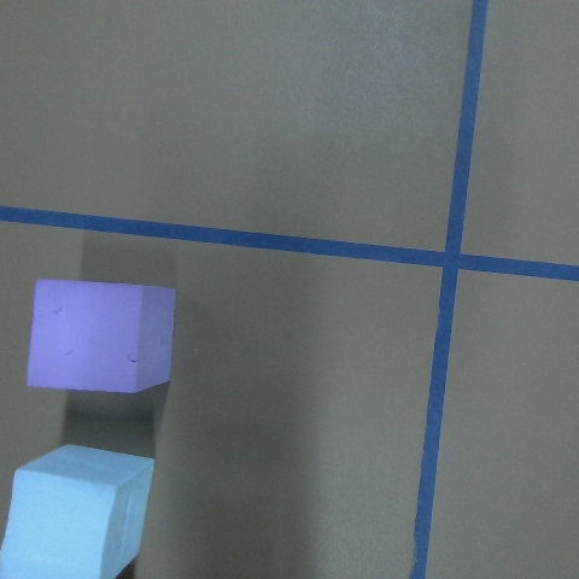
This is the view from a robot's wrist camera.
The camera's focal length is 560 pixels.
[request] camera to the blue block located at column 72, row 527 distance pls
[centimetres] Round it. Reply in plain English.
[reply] The camera sees the blue block located at column 72, row 527 at a depth of 28cm.
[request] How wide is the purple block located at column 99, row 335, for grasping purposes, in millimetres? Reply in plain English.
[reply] Measured across, the purple block located at column 99, row 335 comes to 80mm.
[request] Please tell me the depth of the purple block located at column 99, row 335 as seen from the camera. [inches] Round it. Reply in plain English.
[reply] Along the camera's viewing axis, the purple block located at column 99, row 335 is 12in out.
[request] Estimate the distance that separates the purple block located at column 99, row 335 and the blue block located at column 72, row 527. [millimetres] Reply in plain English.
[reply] The straight-line distance between the purple block located at column 99, row 335 and the blue block located at column 72, row 527 is 99mm.
